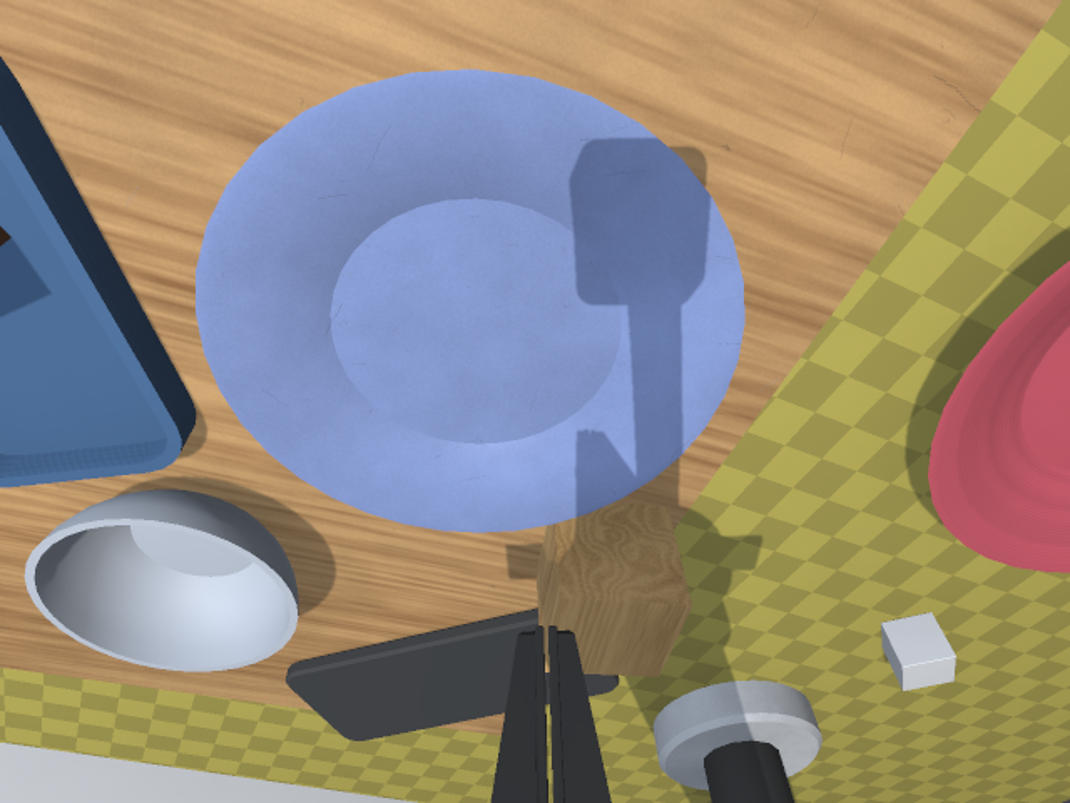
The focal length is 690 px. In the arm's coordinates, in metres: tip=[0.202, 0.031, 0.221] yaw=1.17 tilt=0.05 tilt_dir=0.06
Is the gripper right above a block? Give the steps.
Block: at (614, 588)
Where the gripper would land: (527, 287)
Offset right in the picture ≈ 0.027 m
Offset up in the picture ≈ -0.099 m
Picture right, in the arm's axes = (cos(yaw), sin(yaw)) = (cos(1.17), sin(1.17)) = (0.390, 0.921)
Picture up, in the arm's axes = (-sin(yaw), cos(yaw)) = (-0.921, 0.390)
Move = offset right × picture right + offset up × picture up = 0.027 × (0.390, 0.921) + (-0.099) × (-0.921, 0.390) = (0.102, -0.014) m
Target = tip + move = (0.202, 0.031) + (0.102, -0.014) = (0.304, 0.017) m
Length of the move = √(0.102² + (-0.014)²) = 0.103 m
Lined up (within 0.02 m)? 0.103 ≥ 0.02, so no
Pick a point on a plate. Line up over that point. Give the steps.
Plate: at (470, 301)
Where the gripper would land: (527, 287)
Offset right in the picture ≈ -0.017 m
Offset up in the picture ≈ -0.004 m
Picture right, in the arm's axes = (cos(yaw), sin(yaw)) = (cos(1.17), sin(1.17)) = (0.390, 0.921)
Picture up, in the arm's axes = (-sin(yaw), cos(yaw)) = (-0.921, 0.390)
Move = offset right × picture right + offset up × picture up = -0.017 × (0.390, 0.921) + (-0.004) × (-0.921, 0.390) = (-0.003, -0.017) m
Target = tip + move = (0.202, 0.031) + (-0.003, -0.017) = (0.199, 0.014) m
Length of the move = √((-0.003)² + (-0.017)²) = 0.017 m
Lined up before the move (within 0.02 m)? 0.017 < 0.02, so yes
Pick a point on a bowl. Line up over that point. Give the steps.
Bowl: at (168, 581)
Where the gripper would land: (527, 287)
Offset right in the picture ≈ -0.153 m
Offset up in the picture ≈ -0.129 m
Picture right, in the arm's axes = (cos(yaw), sin(yaw)) = (cos(1.17), sin(1.17)) = (0.390, 0.921)
Picture up, in the arm's axes = (-sin(yaw), cos(yaw)) = (-0.921, 0.390)
Move = offset right × picture right + offset up × picture up = -0.153 × (0.390, 0.921) + (-0.129) × (-0.921, 0.390) = (0.059, -0.191) m
Target = tip + move = (0.202, 0.031) + (0.059, -0.191) = (0.261, -0.160) m
Length of the move = √(0.059² + (-0.191)²) = 0.200 m
Lined up before the move (within 0.02 m)? 0.200 ≥ 0.02, so no
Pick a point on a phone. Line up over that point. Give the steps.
Phone: at (420, 680)
Where the gripper would land: (527, 287)
Offset right in the picture ≈ -0.060 m
Offset up in the picture ≈ -0.213 m
Picture right, in the arm's axes = (cos(yaw), sin(yaw)) = (cos(1.17), sin(1.17)) = (0.390, 0.921)
Picture up, in the arm's axes = (-sin(yaw), cos(yaw)) = (-0.921, 0.390)
Move = offset right × picture right + offset up × picture up = -0.060 × (0.390, 0.921) + (-0.213) × (-0.921, 0.390) = (0.173, -0.138) m
Target = tip + move = (0.202, 0.031) + (0.173, -0.138) = (0.375, -0.107) m
Length of the move = √(0.173² + (-0.138)²) = 0.221 m
Lined up before the move (within 0.02 m)? 0.221 ≥ 0.02, so no
